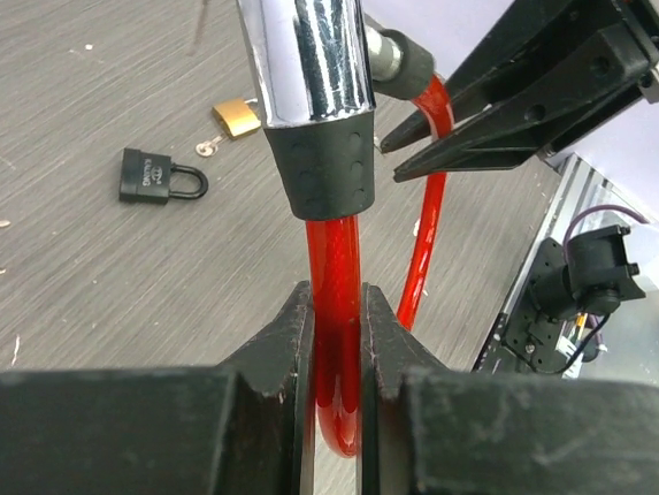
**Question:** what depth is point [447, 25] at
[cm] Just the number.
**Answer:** 73.1

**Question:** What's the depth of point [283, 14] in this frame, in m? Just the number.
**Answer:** 0.084

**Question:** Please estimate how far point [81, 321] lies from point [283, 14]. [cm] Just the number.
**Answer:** 41.5

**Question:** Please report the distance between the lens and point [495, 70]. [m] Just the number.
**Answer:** 0.218

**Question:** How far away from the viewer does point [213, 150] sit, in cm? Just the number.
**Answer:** 53.6

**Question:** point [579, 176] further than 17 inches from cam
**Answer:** yes

